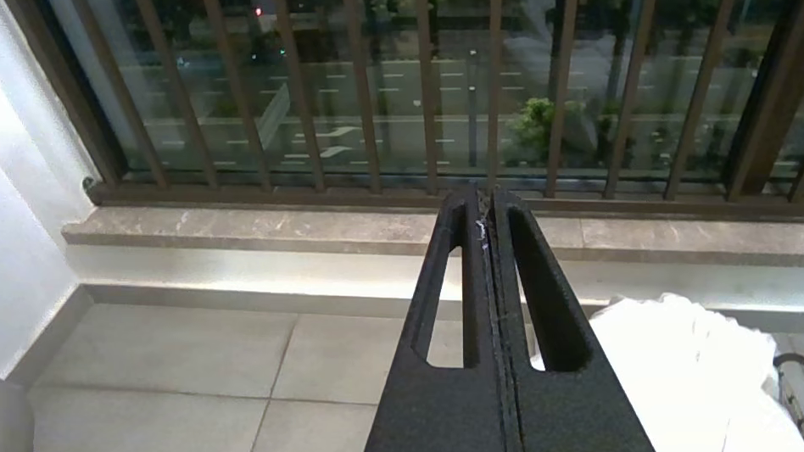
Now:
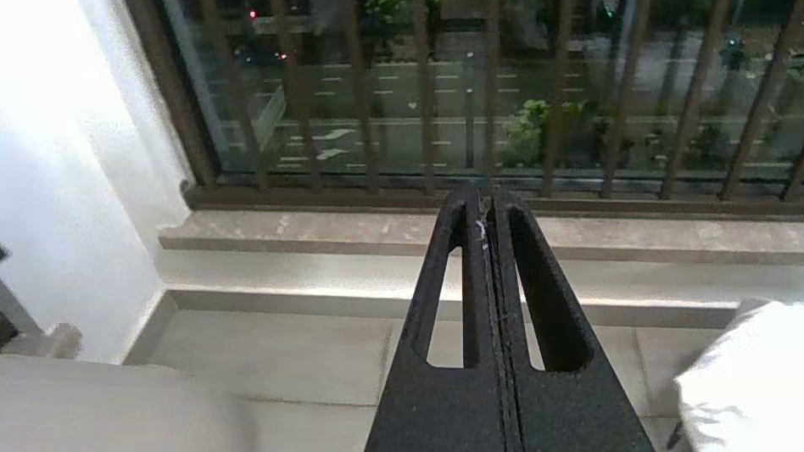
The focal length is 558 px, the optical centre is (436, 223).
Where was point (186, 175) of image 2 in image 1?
[90, 173]
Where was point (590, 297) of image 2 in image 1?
hidden
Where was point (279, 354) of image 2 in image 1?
[182, 347]
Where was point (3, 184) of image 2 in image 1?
out of view
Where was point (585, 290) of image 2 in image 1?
hidden
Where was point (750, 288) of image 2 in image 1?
[639, 286]
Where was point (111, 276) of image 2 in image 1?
[11, 269]
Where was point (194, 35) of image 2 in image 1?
[80, 35]
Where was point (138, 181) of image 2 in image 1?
[35, 177]
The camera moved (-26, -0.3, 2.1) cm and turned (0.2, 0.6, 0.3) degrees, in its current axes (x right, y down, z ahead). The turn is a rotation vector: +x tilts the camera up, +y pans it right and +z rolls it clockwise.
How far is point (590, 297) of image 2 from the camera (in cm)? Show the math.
In image 1: hidden, so can't triangulate
Depth by eye ≈ 130.6 cm
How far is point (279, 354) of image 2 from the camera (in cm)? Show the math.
In image 1: (182, 347)
Lens distortion: small
With the camera's turn undone = (182, 347) rotated by (-0.2, -0.6, -0.3) degrees = (175, 351)
Shift in x = 175 - 279 = -104 px
Pixels from centre = 175 - 436 = -261 px
Depth = (focal length × move right - pixels from centre × move ahead) / shift = (558 × (-26) - (-261) × 2.1) / (-104) = (-14508 - (-548.1)) / (-104) = -13959.9 / (-104) = 134.2 cm
